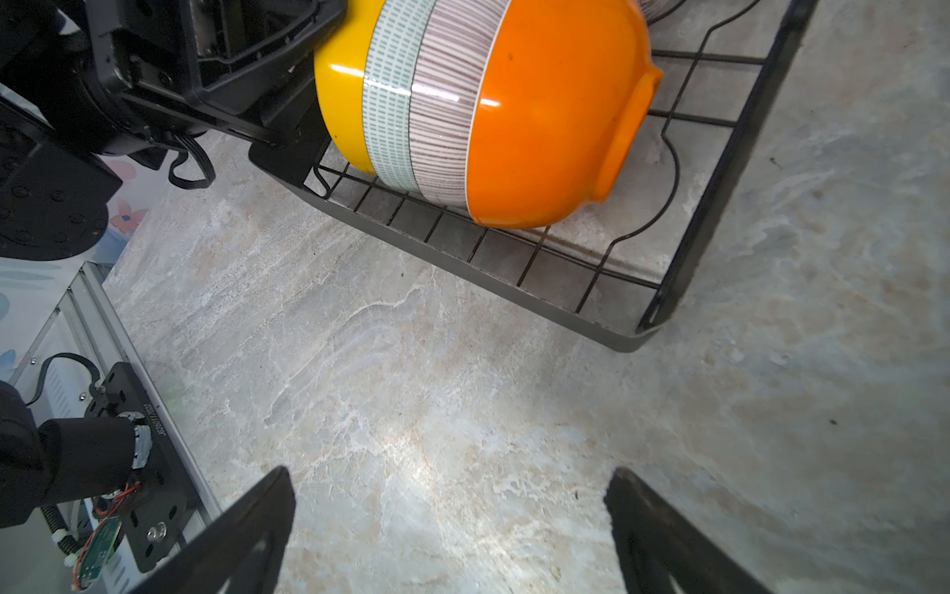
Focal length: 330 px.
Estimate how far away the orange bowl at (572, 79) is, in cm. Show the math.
Actual size ≈ 6.7 cm
Opposite edges: (480, 91), (635, 133)
Size in pixels = sqrt((635 - 480)^2 + (133 - 91)^2) = 161 px
Depth = focal length * actual size / size in pixels = 330 * 6.7 / 161 = 13.7 cm
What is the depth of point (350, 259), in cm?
28.6
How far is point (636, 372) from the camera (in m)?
0.186
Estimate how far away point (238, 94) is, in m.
0.168
